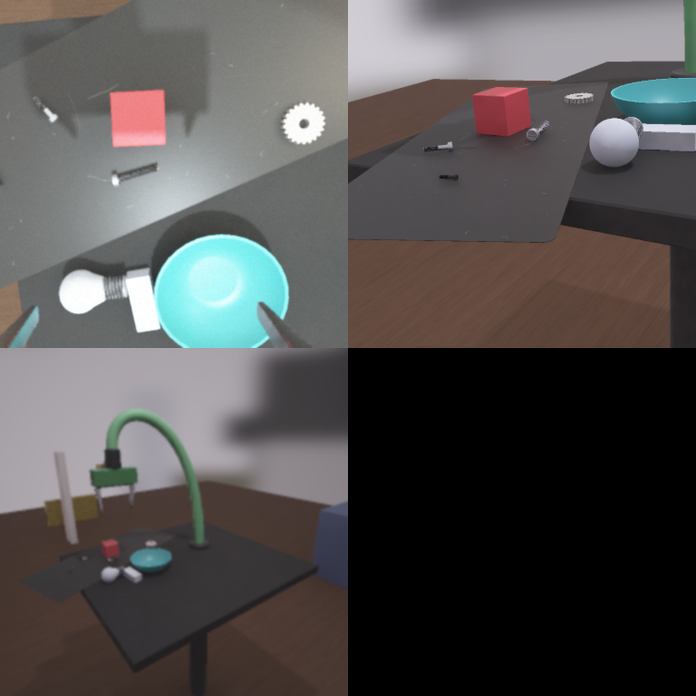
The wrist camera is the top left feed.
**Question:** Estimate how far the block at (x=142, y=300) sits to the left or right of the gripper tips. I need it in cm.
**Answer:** Left by 0.6 cm

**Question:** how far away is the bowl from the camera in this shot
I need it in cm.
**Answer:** 36.4 cm

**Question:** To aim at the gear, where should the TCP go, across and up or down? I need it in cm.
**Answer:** Right by 18.2 cm, then up by 10.3 cm

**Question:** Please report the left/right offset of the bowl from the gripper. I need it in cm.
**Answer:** Right by 9.1 cm

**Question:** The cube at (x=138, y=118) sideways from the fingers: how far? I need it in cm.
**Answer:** Left by 0.9 cm

